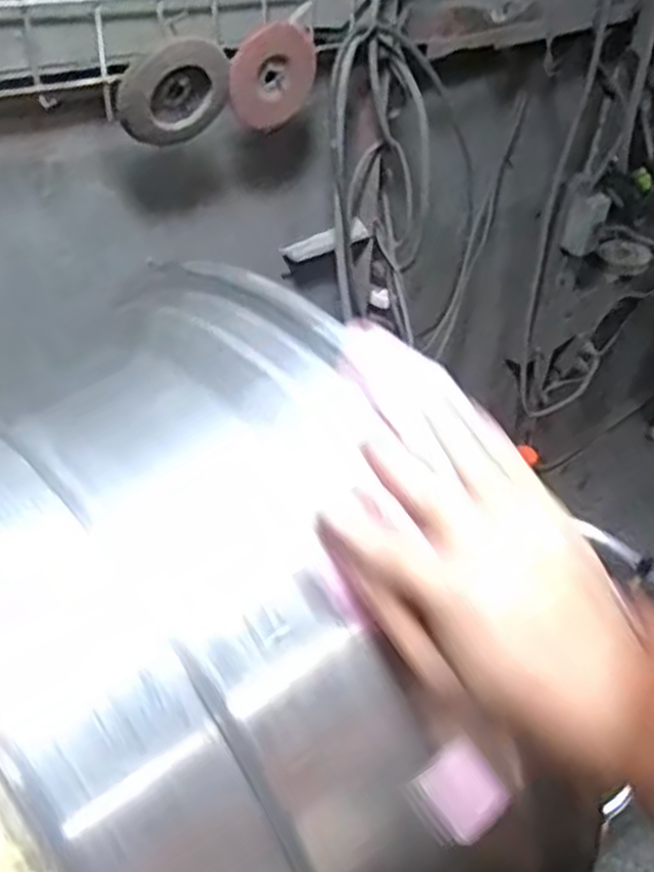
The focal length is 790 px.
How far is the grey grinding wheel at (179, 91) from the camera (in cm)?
62.5
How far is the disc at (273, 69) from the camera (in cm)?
69.1
